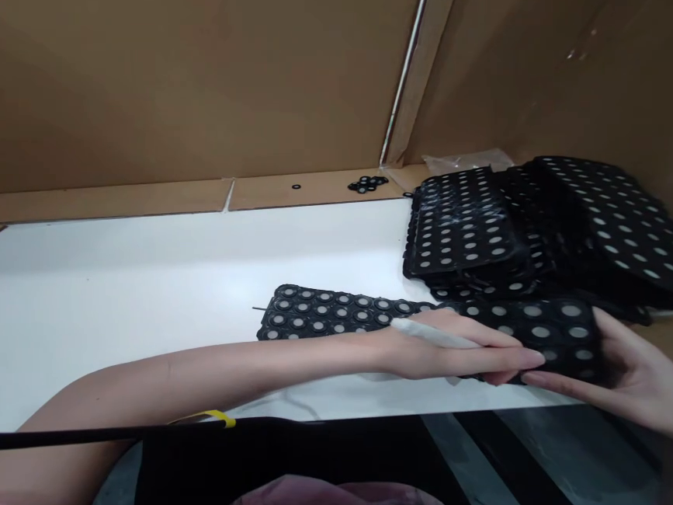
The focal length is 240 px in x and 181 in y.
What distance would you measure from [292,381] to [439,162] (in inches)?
24.24

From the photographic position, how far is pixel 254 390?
175 millimetres

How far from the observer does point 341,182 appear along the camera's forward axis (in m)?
0.53

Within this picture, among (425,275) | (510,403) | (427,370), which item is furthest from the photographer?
(425,275)

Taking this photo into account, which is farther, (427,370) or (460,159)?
(460,159)

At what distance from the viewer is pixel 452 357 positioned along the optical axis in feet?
0.62

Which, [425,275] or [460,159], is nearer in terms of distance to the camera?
[425,275]

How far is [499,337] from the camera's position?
206 mm

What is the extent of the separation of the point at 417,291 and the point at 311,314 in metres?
0.14

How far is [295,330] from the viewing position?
259 millimetres

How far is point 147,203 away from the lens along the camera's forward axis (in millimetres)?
433

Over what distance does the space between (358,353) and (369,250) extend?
0.686ft

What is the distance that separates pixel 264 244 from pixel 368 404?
0.878 ft

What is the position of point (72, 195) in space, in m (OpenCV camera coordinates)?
(-0.543, -0.158, 0.417)

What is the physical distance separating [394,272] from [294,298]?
0.463ft

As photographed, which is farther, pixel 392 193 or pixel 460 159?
pixel 460 159

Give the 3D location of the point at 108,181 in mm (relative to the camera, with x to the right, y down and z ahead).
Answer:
(-485, -201, 446)

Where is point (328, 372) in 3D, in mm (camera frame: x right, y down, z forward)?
(-7, 120, 185)

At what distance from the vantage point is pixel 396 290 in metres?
0.31

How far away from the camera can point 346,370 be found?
0.611 ft

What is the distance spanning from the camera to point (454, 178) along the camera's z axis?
44.8cm

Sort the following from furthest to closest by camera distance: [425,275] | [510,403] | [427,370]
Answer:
[425,275], [510,403], [427,370]

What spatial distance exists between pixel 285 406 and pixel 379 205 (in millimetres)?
395
